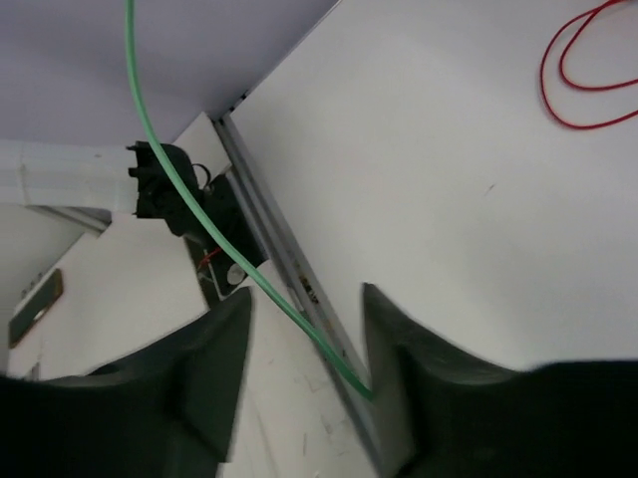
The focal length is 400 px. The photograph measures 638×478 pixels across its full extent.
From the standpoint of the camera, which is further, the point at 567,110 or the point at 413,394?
the point at 567,110

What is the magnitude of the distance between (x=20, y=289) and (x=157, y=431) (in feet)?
3.268

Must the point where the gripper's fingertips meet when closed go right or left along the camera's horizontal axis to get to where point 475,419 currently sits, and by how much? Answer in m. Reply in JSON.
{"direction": "right", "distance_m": 0.024}

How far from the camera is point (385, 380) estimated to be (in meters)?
0.095

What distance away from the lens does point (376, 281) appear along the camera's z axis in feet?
1.248

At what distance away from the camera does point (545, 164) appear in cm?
33.0

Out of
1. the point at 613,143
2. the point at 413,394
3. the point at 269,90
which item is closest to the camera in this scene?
the point at 413,394

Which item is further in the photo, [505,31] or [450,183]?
[505,31]

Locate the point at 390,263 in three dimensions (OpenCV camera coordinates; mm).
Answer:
(67, 21, 379)

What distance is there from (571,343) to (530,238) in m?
0.085

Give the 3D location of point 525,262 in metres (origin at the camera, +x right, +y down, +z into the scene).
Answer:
(0.162, 0.016, 0.310)

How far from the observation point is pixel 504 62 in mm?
393

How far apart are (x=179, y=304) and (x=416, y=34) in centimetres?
46.7

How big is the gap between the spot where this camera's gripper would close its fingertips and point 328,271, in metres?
0.269

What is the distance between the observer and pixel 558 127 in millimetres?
336

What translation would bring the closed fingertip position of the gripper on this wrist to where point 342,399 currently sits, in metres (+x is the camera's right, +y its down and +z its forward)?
(0.024, 0.122, 0.201)

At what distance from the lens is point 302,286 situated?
429 millimetres

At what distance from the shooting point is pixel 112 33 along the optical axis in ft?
1.898

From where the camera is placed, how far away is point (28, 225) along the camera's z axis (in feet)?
2.448

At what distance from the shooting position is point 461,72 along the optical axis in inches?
16.49

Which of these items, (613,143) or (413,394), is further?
(613,143)

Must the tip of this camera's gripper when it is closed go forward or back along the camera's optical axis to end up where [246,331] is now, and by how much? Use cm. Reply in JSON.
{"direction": "back", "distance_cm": 1.8}

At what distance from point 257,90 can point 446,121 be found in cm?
35.4

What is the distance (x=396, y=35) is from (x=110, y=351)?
1.995ft

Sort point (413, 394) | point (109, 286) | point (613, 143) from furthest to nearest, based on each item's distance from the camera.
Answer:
point (109, 286), point (613, 143), point (413, 394)

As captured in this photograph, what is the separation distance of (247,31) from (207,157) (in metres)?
0.223

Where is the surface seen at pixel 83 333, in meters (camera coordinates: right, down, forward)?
(-0.404, 0.155, 0.664)
